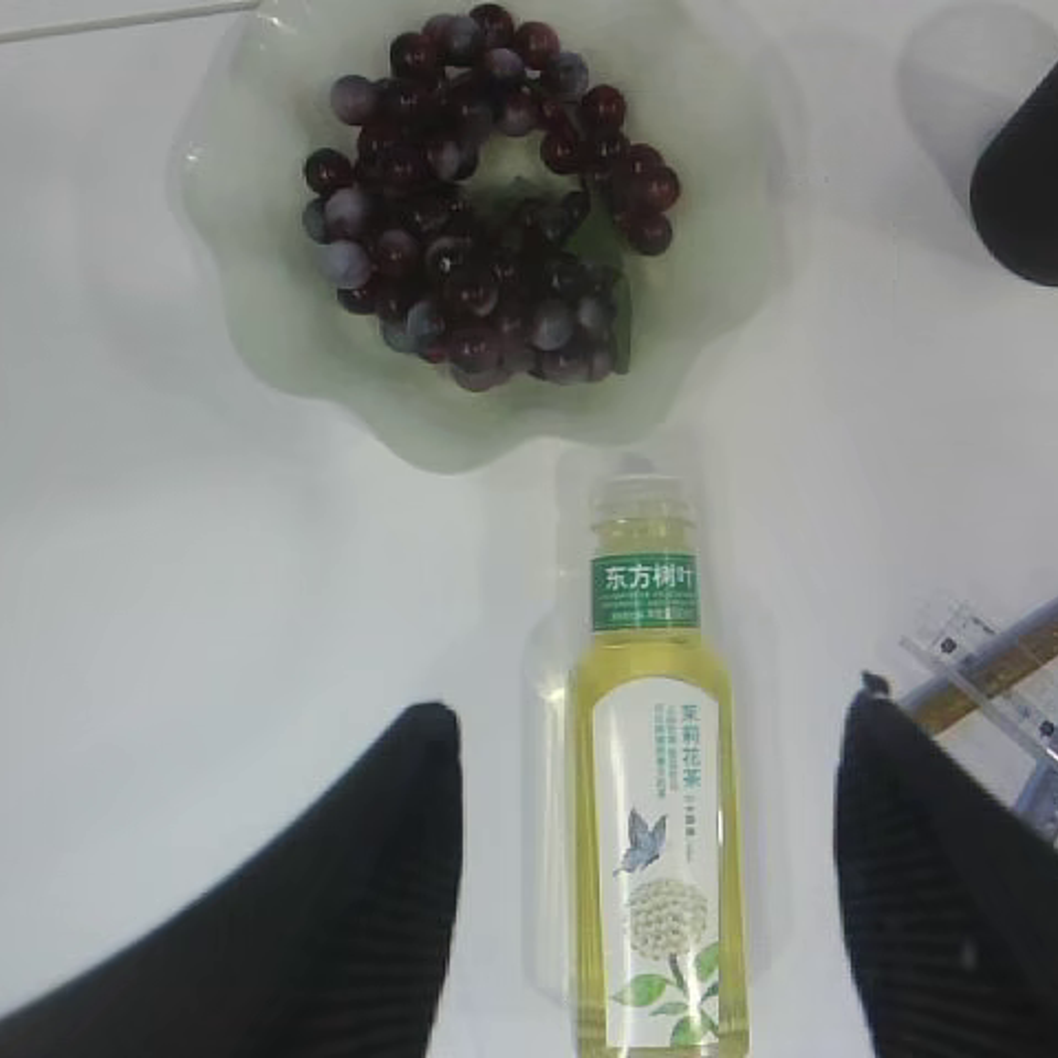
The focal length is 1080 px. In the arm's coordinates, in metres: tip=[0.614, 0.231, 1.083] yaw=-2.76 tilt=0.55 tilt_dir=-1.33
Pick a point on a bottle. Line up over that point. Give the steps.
Bottle: pixel (657, 959)
Where the gripper would land: (573, 712)
Error right in the picture ~ 0.029 m
Error up in the picture ~ -0.080 m
Picture right, in the arm's axes = (cos(yaw), sin(yaw)) = (cos(-2.76), sin(-2.76)) = (-0.928, -0.372)
Picture up, in the arm's axes = (-sin(yaw), cos(yaw)) = (0.372, -0.928)
Move = error right * picture right + error up * picture up = 0.029 * (-0.928, -0.372) + (-0.080) * (0.372, -0.928) = (-0.057, 0.063) m
Target = tip + move = (0.614, 0.231) + (-0.057, 0.063) = (0.557, 0.294) m
Distance to move = sqrt((-0.057)**2 + 0.063**2) = 0.085 m
Lined up to begin with (within 0.02 m)? 0.085 >= 0.02, so no
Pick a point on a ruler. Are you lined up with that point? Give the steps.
Ruler: pixel (1043, 710)
Where the gripper would land: (573, 712)
Error right in the picture ~ 0.190 m
Error up in the picture ~ 0.001 m
Picture right, in the arm's axes = (cos(yaw), sin(yaw)) = (cos(-2.76), sin(-2.76)) = (-0.928, -0.372)
Picture up, in the arm's axes = (-sin(yaw), cos(yaw)) = (0.372, -0.928)
Move = error right * picture right + error up * picture up = 0.190 * (-0.928, -0.372) + 0.001 * (0.372, -0.928) = (-0.176, -0.072) m
Target = tip + move = (0.614, 0.231) + (-0.176, -0.072) = (0.438, 0.159) m
Distance to move = sqrt((-0.176)**2 + (-0.072)**2) = 0.190 m
Lined up (within 0.02 m)? 0.190 >= 0.02, so no
